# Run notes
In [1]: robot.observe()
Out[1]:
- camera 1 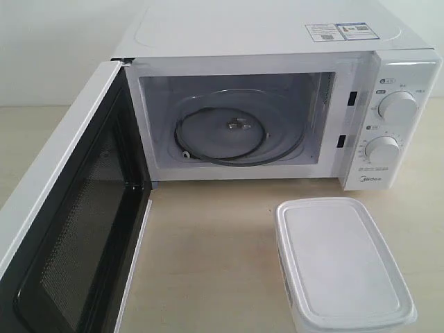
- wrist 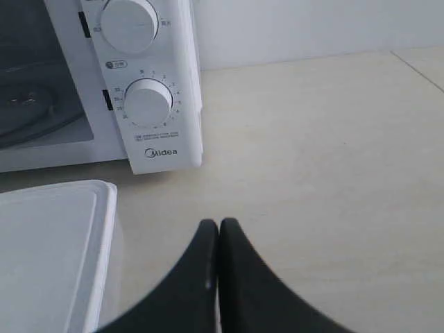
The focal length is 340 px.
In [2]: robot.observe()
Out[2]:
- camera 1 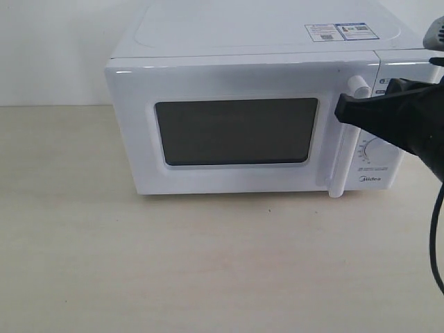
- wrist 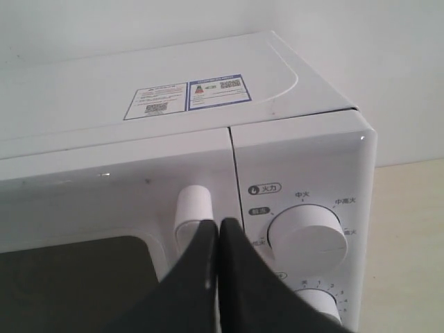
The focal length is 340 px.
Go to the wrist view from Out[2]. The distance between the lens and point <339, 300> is 9.9 inches.
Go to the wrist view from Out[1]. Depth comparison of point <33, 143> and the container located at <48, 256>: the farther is point <33, 143>.
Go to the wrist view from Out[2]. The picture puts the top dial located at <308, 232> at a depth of 7.8 inches.
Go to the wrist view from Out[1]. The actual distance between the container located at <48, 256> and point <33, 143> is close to 7.8 inches.
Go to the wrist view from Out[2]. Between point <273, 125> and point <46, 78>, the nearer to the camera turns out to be point <273, 125>.
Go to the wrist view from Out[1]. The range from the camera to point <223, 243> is 3.8 inches.
